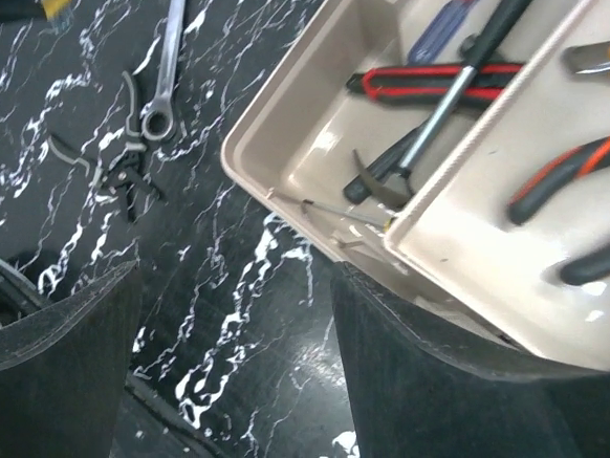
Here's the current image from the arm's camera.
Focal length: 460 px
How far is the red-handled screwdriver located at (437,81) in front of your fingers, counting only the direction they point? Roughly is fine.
0.22 m

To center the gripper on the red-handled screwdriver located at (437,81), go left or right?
right

